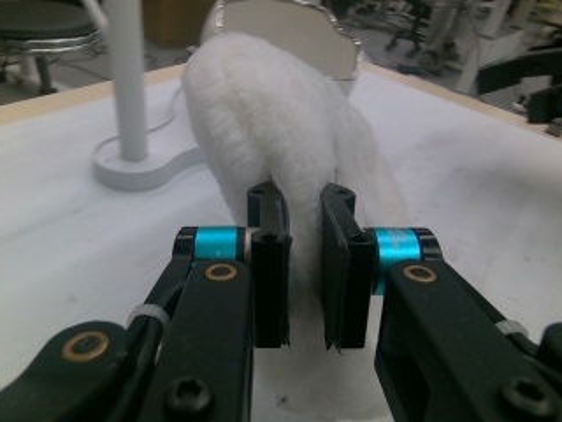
Estimate depth: the white fluffy toy at pixel (287, 113). I need it in centimeters. A rough figure will do.
Answer:
12 centimetres
Range to the surface at (122, 29), in centimeters? A rough figure will do.
Answer:
22 centimetres
How much more remote from the camera is the surface at (100, 58) than the surface at (450, 118), in centimeters? A rough figure will do.
Answer:
162 centimetres
Please report the distance between the lens and the surface at (136, 391). I need it in centimeters. A rough figure will do.
Answer:
5 centimetres
Estimate the camera's range to the surface at (339, 333). I need it in centimeters. A rough figure will do.
Answer:
9 centimetres
